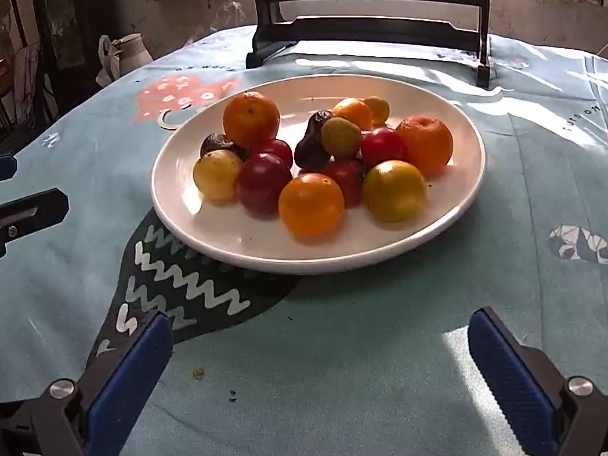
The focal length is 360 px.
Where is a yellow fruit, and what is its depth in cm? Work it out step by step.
Pixel: (393, 187)
Endpoints: (362, 191), (426, 191)
Size in pixels = 426 - 362 = 64 px
Real size ≈ 3.9 cm
Distance = focal length * real size / size in pixels = 360 * 3.9 / 64 = 21.9 cm
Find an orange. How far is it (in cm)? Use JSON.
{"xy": [429, 140], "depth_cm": 23.9}
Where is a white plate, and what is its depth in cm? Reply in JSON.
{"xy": [225, 234], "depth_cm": 23.2}
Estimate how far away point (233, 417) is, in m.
0.146
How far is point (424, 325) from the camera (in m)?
0.172
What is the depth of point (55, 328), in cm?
18.4
